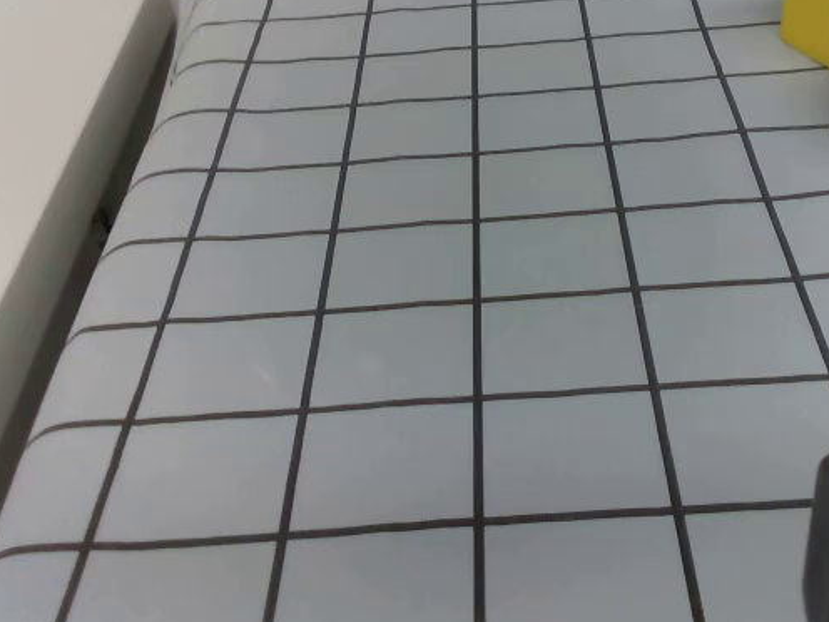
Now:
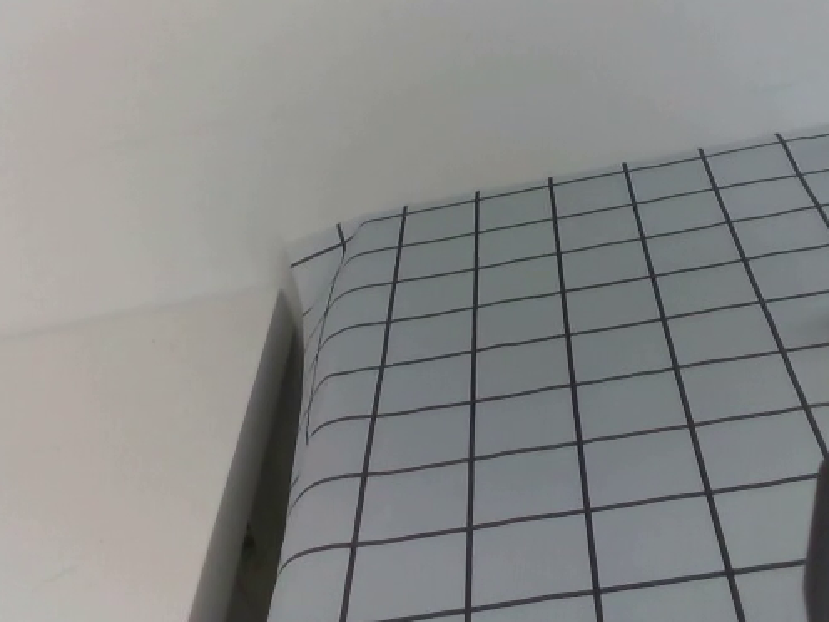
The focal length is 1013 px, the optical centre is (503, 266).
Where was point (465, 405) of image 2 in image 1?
[353, 59]
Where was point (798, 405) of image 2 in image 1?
[713, 74]
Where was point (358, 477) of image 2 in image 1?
[225, 113]
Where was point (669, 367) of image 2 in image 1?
[582, 37]
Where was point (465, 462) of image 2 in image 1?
[347, 107]
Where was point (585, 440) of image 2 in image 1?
[482, 95]
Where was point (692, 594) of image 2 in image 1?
[579, 227]
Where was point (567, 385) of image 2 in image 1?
[468, 48]
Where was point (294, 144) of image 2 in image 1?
out of view
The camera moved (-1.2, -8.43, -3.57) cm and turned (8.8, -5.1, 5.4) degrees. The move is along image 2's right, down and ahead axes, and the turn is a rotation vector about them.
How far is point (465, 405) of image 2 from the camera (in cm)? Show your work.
In image 1: (353, 59)
Lens distortion: small
With the camera's turn undone = (353, 59) rotated by (-8.8, 5.1, -5.4) degrees = (435, 229)
Disparity in y = 229 - 405 = -176 px
Pixels from centre = 229 - 266 = -37 px
Depth = (focal length * move down - pixels from centre * move ahead) / disparity = (1013 * (-8.43) - (-37) * (-3.57)) / (-176) = (-8539.59 - 132.09) / (-176) = -8671.68 / (-176) = 49.3 cm
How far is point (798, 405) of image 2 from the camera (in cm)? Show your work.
In image 1: (713, 74)
Lens distortion: small
With the camera's turn undone = (713, 74) rotated by (-8.8, 5.1, -5.4) degrees = (792, 206)
Disparity in y = 206 - 405 = -199 px
Pixels from centre = 206 - 266 = -60 px
Depth = (focal length * move down - pixels from centre * move ahead) / disparity = (1013 * (-8.43) - (-60) * (-3.57)) / (-199) = (-8539.59 - 214.2) / (-199) = -8753.79 / (-199) = 44.0 cm
